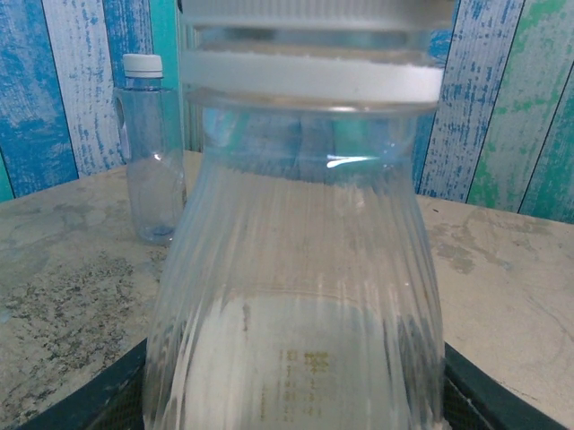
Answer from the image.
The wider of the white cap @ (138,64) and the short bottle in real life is the short bottle.
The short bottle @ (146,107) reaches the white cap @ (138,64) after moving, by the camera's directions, 0.3 centimeters to the left, 3.3 centimeters up and 1.0 centimeters back.
